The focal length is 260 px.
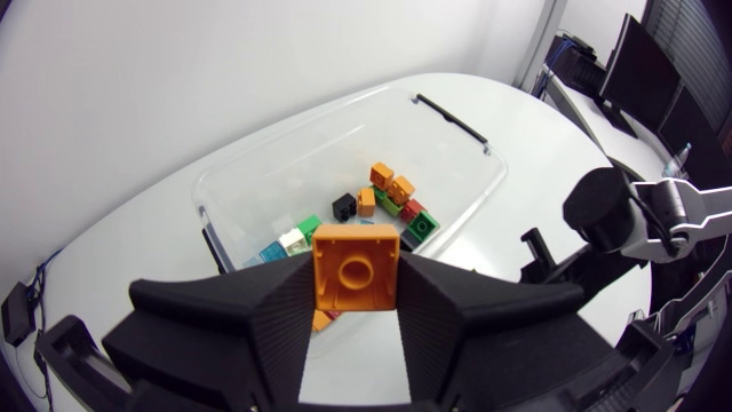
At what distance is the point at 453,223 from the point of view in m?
0.20

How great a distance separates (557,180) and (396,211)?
1.453 ft

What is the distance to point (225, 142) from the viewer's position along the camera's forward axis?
49.5cm

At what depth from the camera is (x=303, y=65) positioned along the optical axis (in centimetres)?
48.8

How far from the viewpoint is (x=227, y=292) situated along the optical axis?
50 millimetres

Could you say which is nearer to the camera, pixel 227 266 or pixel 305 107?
pixel 227 266

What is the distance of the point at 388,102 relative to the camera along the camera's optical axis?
0.33m

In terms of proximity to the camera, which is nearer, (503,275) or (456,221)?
(456,221)

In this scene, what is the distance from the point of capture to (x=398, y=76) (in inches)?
27.39

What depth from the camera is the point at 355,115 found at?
0.997 ft

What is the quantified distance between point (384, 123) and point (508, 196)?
0.981ft

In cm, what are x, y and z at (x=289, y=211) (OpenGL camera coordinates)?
(-8.4, -3.2, -32.7)

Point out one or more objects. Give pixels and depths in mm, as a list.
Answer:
- orange brick [356,269]: 101 mm
- container [297,183]: 308 mm

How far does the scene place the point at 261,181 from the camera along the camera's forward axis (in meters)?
0.27

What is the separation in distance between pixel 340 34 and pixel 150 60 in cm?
37.8

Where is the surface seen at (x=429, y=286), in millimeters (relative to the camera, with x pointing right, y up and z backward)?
(19, -26, -62)

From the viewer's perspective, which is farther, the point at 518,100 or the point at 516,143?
the point at 518,100
